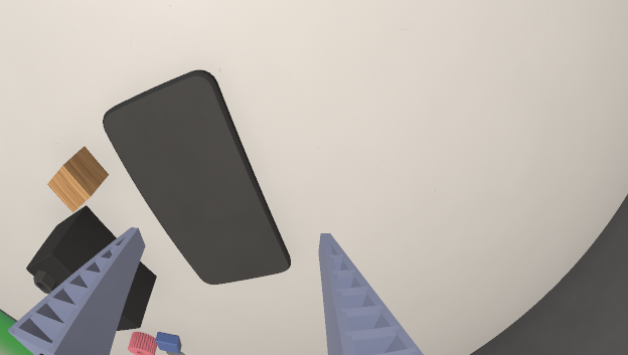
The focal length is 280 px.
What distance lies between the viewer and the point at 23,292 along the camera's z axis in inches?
8.41

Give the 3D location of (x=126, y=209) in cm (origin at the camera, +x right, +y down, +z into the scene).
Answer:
(-12.8, 2.4, 16.3)

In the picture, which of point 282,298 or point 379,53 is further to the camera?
point 282,298

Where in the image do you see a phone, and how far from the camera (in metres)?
[198,178], 0.149 metres

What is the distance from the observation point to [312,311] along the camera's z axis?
0.817 ft

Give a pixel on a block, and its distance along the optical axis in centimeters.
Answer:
(168, 342), 24.8 centimeters

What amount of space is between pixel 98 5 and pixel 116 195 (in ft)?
0.400

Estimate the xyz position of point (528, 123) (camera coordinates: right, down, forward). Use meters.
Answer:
(0.166, -0.038, 0.171)

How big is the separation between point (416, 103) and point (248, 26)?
10.0cm

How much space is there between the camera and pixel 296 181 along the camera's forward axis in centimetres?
16.9

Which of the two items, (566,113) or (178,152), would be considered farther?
(566,113)

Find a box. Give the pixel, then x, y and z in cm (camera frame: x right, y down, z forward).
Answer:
[83, 248], at (-15.2, 5.1, 14.0)

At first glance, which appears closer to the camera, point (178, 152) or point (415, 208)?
point (178, 152)

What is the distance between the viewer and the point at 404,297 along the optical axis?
259 mm

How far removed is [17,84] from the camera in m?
0.102

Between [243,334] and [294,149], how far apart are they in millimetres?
222

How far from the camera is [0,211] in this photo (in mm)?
147

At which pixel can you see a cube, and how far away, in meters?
(77, 179), 0.121 meters

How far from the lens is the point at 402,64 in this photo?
13.9 cm

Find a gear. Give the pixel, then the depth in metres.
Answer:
[142,345], 0.243 metres

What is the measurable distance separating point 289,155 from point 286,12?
77mm

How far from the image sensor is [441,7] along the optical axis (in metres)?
0.124

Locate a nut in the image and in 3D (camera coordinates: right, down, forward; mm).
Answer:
[46, 281], at (-173, 73, 117)
